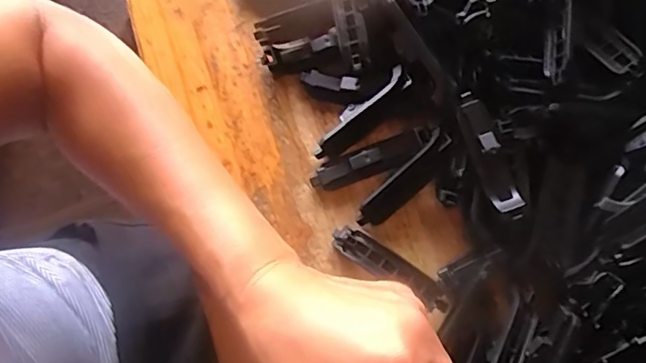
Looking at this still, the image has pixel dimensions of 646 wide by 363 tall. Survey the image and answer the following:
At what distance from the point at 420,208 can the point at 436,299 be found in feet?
0.185

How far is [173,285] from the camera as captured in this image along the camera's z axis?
46.2 centimetres

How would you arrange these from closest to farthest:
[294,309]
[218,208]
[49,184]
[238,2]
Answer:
[294,309] < [218,208] < [238,2] < [49,184]

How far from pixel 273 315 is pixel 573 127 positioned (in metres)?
0.189

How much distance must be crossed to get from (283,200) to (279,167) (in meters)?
0.021

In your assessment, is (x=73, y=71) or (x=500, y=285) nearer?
(x=73, y=71)

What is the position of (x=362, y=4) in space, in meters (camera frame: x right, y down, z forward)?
(0.024, -0.107, 0.327)

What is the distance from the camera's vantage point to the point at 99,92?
290 mm

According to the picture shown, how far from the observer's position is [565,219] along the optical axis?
12.24 inches

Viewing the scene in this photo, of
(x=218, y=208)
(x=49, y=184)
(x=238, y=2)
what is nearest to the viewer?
(x=218, y=208)

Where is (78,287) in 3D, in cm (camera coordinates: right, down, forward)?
(-19.7, 8.5, 43.7)

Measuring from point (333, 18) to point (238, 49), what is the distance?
0.065 metres

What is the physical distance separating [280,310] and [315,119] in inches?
5.69

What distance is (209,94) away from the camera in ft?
1.143

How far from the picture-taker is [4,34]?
0.280 meters

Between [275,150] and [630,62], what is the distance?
0.209m

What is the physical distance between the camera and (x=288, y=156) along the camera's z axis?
0.341m

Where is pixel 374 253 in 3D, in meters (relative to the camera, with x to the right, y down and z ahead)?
(0.030, 0.042, 0.318)

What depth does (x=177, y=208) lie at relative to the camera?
0.886ft

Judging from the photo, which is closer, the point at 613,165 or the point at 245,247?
the point at 245,247

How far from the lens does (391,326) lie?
0.747ft

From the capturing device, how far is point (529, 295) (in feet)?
1.026

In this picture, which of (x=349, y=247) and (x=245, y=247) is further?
(x=349, y=247)
